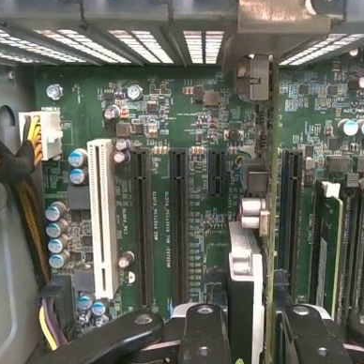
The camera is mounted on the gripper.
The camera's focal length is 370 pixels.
Let me check the distance from the green motherboard near column 175, row 130 to the surface at column 308, row 252. (in metres) Tell me briefly.
Looks like 0.103 meters.
Tell me the distance between the surface at column 64, row 282 and the gpu near column 250, row 258. (in metres) Tell me briefly.
roughly 0.125 meters
Looking at this photo, what's the depth of the surface at column 64, row 282 (metres)? Tell me briefly.
Around 0.215 meters.
The green motherboard near column 175, row 130 is how far from the camera (metres)? Answer in a sentence.
It's 0.201 meters away.
